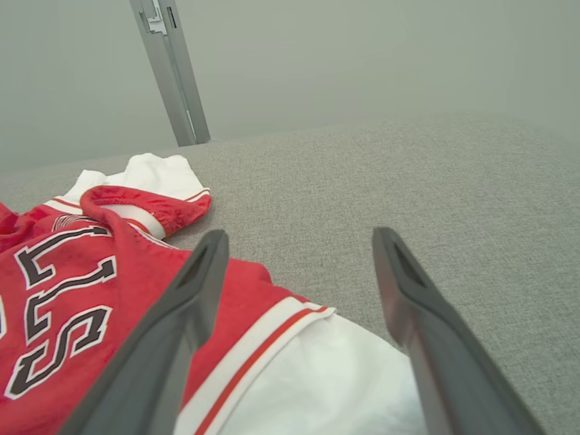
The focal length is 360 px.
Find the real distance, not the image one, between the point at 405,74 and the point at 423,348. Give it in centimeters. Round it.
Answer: 76
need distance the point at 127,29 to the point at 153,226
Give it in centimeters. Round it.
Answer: 55
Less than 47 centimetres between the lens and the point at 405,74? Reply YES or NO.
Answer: NO
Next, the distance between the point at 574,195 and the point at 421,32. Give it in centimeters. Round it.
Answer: 51
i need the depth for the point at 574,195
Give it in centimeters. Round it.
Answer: 29
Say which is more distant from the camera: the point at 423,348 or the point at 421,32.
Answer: point at 421,32
